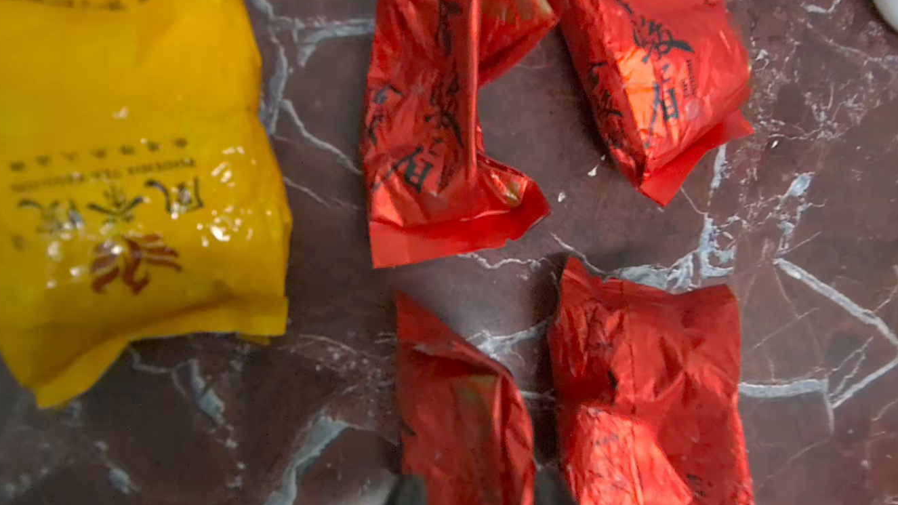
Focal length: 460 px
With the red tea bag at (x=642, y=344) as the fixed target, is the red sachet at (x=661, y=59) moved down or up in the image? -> down
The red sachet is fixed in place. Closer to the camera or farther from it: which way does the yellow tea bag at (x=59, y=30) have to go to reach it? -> farther
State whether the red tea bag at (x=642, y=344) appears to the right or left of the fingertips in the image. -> right
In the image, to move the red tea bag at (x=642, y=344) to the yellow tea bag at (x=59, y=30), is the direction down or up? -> up
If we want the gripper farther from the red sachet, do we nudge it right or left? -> left
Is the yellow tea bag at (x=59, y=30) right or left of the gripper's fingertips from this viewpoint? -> left
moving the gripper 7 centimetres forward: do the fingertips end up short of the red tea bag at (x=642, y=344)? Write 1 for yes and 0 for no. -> 0
